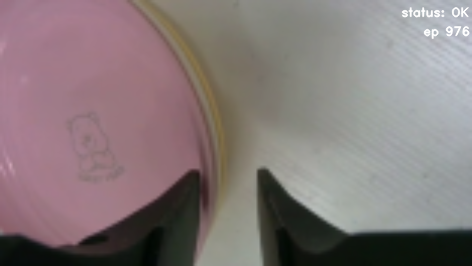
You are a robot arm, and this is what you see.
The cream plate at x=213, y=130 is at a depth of 194 mm.
